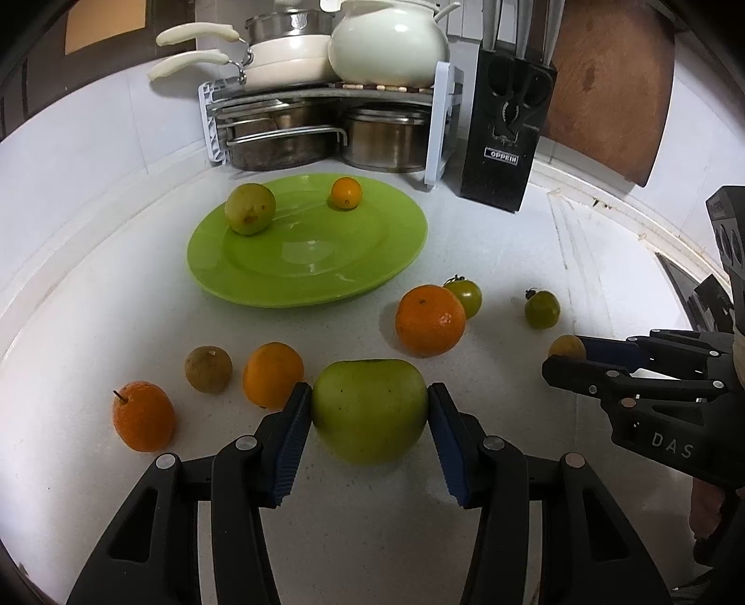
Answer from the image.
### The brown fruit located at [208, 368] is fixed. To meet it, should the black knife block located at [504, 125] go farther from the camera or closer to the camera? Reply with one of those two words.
Closer.

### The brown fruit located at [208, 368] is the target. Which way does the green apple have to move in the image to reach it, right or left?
Left.

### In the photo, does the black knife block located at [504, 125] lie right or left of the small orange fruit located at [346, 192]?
Right.

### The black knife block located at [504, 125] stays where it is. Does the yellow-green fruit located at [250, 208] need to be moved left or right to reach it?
Right.

